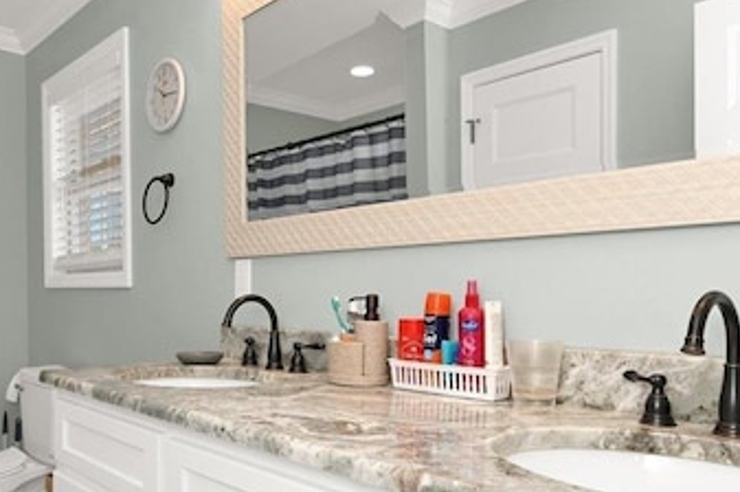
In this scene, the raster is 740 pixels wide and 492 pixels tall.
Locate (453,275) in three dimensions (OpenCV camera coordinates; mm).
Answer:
(175, 68, 1423)

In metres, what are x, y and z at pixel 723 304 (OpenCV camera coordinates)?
(0.48, 0.08, 0.93)

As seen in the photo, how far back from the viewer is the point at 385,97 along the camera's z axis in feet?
5.06

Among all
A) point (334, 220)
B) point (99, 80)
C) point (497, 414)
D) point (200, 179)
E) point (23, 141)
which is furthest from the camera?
point (23, 141)

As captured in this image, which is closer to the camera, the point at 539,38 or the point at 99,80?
the point at 539,38

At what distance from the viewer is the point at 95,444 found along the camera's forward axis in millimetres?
1381

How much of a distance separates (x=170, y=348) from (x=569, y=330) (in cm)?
153

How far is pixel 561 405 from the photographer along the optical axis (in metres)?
1.17

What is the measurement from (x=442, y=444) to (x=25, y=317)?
315 cm

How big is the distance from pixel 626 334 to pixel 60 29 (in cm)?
300

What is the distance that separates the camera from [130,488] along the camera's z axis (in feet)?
4.05

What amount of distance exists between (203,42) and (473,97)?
3.85 ft

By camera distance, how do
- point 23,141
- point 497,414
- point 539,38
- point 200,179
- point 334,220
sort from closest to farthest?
1. point 497,414
2. point 539,38
3. point 334,220
4. point 200,179
5. point 23,141

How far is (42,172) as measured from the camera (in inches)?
126

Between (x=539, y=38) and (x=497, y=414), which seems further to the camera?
(x=539, y=38)

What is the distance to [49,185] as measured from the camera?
3141mm

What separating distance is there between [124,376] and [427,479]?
115 cm

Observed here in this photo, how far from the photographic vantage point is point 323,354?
1681 mm

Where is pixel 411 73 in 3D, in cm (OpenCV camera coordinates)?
(9, -38, 150)

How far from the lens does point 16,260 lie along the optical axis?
3.31 m

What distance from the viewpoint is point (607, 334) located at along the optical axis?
46.4 inches

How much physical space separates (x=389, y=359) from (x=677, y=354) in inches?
22.4

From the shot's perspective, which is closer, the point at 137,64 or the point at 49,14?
the point at 137,64
